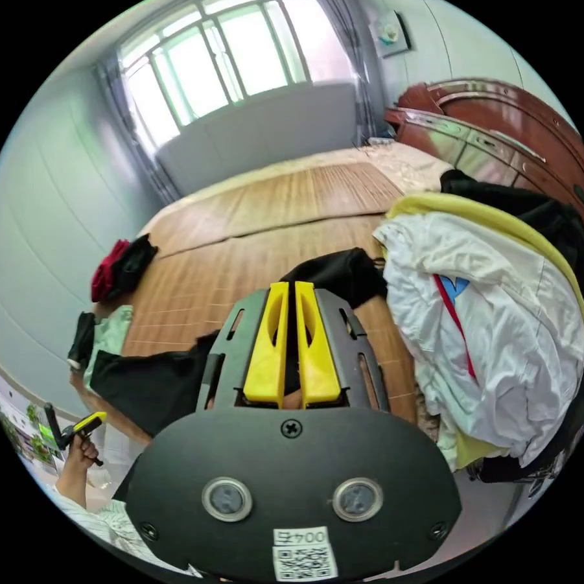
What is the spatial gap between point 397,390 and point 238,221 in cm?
88.9

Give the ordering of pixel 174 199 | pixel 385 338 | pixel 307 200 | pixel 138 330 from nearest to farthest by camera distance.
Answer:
pixel 385 338, pixel 138 330, pixel 307 200, pixel 174 199

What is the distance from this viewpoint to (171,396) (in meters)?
0.365

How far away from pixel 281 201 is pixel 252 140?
1.525 m

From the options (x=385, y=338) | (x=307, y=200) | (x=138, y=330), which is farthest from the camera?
(x=307, y=200)

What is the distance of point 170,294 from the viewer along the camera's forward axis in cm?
63.6

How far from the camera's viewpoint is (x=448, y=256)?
231mm

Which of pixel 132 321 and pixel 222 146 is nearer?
pixel 132 321

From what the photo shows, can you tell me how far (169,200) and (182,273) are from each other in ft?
7.330

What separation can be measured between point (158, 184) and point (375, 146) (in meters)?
2.663

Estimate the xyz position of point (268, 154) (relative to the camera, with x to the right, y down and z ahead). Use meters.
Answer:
(-0.269, -1.573, 1.720)

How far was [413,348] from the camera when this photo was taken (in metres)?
0.296

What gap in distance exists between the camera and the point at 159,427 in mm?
312

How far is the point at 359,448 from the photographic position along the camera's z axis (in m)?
0.038

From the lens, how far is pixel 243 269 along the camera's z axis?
604 mm

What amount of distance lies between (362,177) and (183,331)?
1089mm

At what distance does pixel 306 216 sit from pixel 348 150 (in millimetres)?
1095

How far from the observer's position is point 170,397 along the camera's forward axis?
0.364 m

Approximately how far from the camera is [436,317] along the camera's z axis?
0.258 meters

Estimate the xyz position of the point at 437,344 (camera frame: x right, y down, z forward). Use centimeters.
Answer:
(25.6, 9.2, 24.9)

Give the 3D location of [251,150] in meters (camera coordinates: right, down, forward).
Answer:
(-0.473, -1.626, 1.687)

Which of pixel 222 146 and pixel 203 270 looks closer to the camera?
pixel 203 270

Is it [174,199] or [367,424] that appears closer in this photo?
[367,424]
